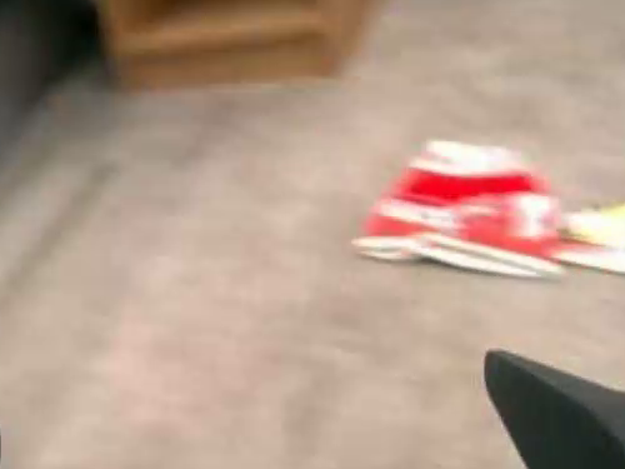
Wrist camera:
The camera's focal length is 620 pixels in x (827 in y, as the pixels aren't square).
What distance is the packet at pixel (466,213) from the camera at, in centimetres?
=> Roughly 60 centimetres from the viewpoint.
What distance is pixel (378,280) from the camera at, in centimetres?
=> Roughly 59 centimetres from the viewpoint.
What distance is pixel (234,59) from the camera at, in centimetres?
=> Roughly 98 centimetres from the viewpoint.
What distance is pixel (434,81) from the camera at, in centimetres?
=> Roughly 86 centimetres from the viewpoint.
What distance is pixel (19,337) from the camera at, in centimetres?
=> Roughly 61 centimetres from the viewpoint.
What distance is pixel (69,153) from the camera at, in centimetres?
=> Roughly 92 centimetres from the viewpoint.
